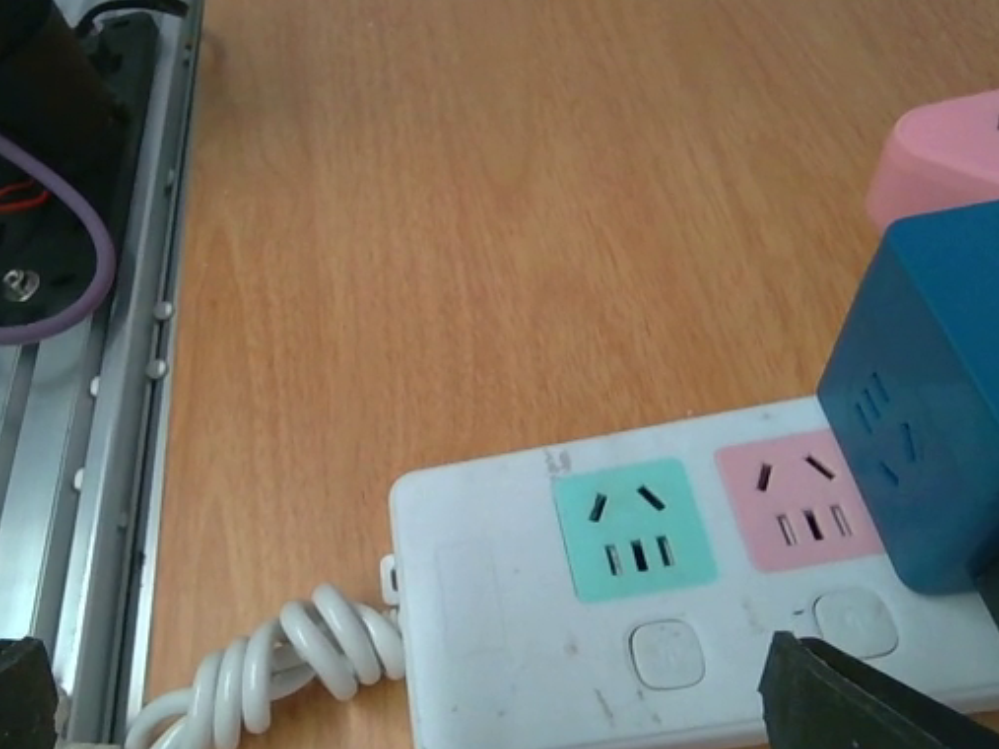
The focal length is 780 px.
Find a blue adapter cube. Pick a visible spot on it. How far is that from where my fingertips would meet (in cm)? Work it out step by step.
Where the fingertips would meet: at (405, 680), depth ~ 9.5 cm
Blue adapter cube: at (929, 381), depth ~ 14.6 cm
Ahead = object depth - fingertip depth = 14.6 - 9.5 = 5.1 cm
Right of the fingertips ~ 10.0 cm
Down from the fingertips ~ -3.9 cm
Straight-line distance = sqrt(ahead**2 + right**2 + down**2) = sqrt(5.1**2 + 10.0**2 + (-3.9)**2) = 11.9 cm
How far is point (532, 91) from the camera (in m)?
0.33
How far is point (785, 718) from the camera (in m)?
0.09
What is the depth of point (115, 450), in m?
0.28
